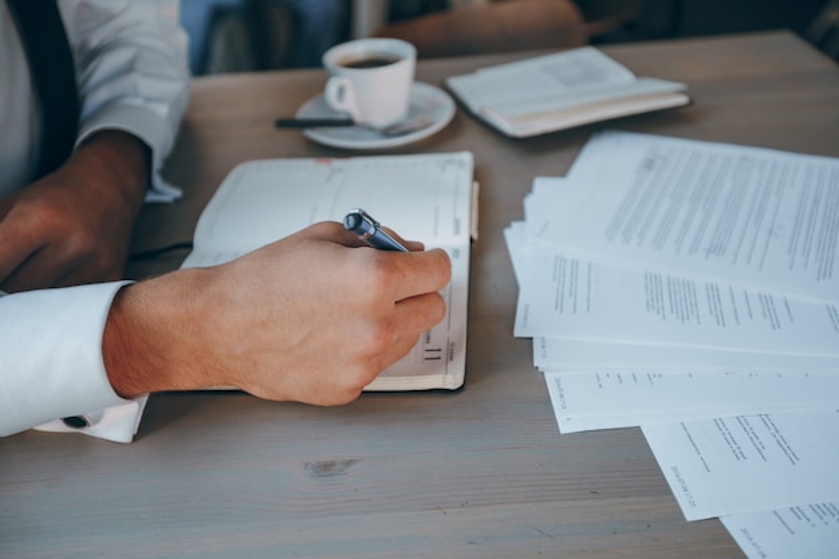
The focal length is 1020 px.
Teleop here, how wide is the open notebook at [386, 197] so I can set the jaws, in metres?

Approx. 0.194 meters

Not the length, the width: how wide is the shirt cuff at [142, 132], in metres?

Approx. 0.074 meters

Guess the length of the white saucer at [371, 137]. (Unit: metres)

Approx. 0.135 meters

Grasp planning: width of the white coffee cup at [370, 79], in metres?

Approx. 0.074 meters

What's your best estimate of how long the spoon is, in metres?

Approx. 0.136 meters

